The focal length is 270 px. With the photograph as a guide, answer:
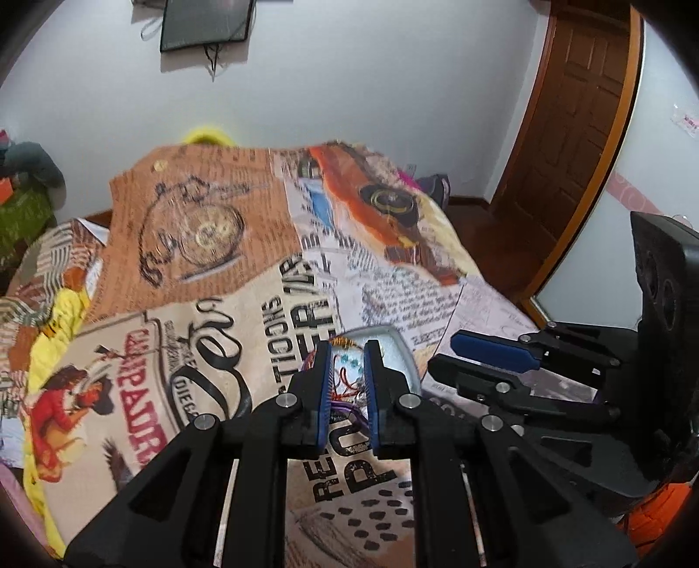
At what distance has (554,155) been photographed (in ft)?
4.253

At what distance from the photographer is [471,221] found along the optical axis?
184.9 cm

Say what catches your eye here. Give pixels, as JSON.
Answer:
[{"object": "wooden door", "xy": [568, 144]}]

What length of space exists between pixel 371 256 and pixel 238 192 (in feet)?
0.963

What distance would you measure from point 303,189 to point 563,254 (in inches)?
44.79

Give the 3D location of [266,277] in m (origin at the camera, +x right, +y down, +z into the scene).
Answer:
(-0.119, -0.006, 0.370)

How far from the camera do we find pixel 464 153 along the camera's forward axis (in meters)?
1.647

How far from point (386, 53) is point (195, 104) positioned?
0.973 metres

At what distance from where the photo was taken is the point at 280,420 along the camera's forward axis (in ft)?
0.240

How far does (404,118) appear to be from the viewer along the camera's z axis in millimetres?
1329

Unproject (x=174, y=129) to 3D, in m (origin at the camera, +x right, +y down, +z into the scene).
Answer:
(-0.834, -0.723, 0.919)

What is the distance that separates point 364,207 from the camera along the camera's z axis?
24.04 inches

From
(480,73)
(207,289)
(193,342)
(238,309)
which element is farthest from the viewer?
(480,73)

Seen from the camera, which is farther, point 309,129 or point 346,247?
point 309,129

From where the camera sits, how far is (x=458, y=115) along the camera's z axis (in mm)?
1394

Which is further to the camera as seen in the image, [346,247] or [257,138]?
[257,138]

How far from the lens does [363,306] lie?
291mm

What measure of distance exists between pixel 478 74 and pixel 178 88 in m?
1.708
